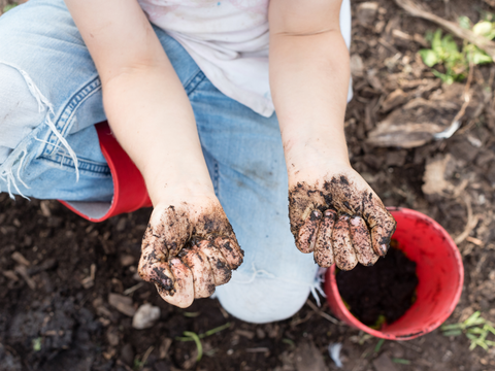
width of the red plastic bucket at pixel (429, 277)	0.13 metres
estimated depth of the red plastic bucket at pixel (429, 277)	0.48 metres
